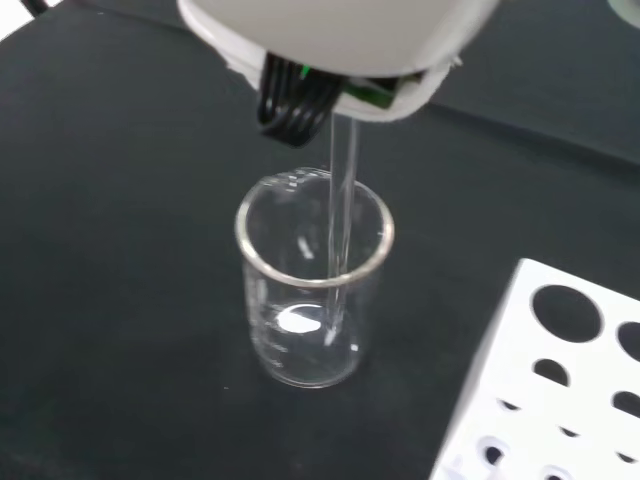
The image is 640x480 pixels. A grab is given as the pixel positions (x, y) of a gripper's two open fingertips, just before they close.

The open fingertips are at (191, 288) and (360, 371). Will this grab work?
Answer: No

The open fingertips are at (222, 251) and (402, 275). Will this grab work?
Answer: Yes

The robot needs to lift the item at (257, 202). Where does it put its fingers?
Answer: [[217, 258], [405, 267]]

